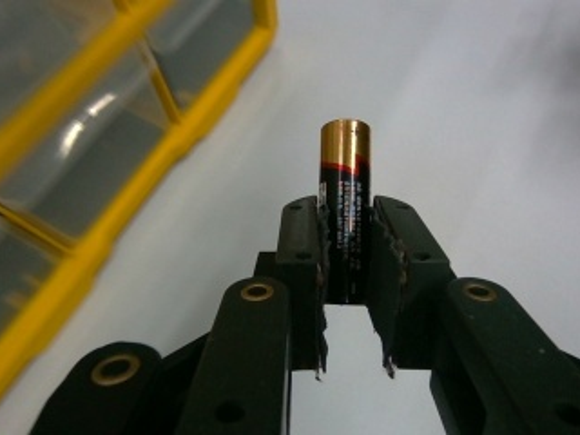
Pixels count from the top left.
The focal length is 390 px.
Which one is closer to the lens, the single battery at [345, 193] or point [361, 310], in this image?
the single battery at [345, 193]
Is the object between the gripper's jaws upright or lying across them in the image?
upright
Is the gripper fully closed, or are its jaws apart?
The jaws are partly open, with a battery between them.
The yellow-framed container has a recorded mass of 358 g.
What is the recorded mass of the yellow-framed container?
358 g
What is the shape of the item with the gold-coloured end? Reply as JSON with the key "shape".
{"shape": "cylinder"}
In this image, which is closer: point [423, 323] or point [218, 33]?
point [423, 323]
